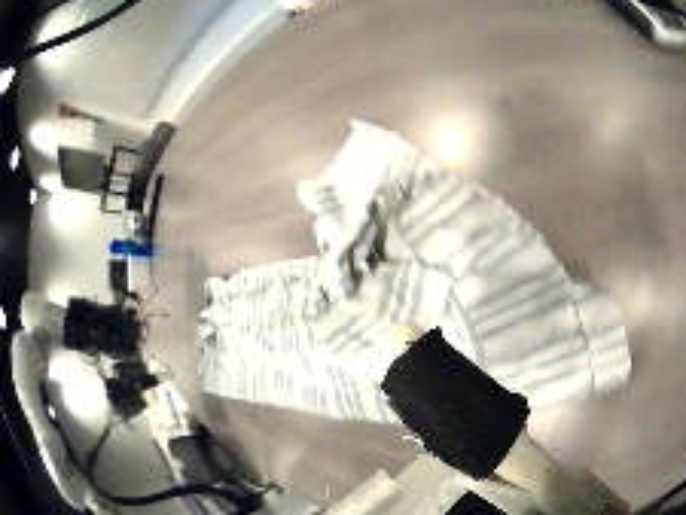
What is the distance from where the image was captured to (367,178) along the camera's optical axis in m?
0.270

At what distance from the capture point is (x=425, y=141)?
0.239m

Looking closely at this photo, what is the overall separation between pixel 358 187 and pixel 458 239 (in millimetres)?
146

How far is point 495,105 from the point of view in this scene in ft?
0.621

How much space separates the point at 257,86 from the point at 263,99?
0.269ft

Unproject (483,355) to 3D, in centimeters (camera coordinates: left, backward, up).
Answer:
(-12.4, -17.5, -9.1)

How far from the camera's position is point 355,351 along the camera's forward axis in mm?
240

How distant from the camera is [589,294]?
116 millimetres

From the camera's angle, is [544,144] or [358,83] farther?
[358,83]

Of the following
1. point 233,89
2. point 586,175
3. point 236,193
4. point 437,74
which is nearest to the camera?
point 586,175

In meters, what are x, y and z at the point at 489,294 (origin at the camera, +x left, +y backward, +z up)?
(-0.130, -0.180, -0.035)

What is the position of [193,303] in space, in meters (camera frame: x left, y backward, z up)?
(0.417, -0.586, -0.127)

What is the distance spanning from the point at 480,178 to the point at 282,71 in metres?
0.506

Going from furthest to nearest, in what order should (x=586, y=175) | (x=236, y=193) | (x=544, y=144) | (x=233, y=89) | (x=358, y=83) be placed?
(x=233, y=89), (x=236, y=193), (x=358, y=83), (x=544, y=144), (x=586, y=175)

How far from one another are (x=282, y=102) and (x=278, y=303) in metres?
0.392

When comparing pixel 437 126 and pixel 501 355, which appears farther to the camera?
pixel 437 126

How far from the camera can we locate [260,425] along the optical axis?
408 millimetres

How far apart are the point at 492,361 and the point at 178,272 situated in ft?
2.764

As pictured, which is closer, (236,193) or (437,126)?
(437,126)

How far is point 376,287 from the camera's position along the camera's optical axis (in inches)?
7.77

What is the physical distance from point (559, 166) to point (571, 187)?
0.025 m

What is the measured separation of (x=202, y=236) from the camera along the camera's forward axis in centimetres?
56.0

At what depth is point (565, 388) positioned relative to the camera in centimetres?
11.7
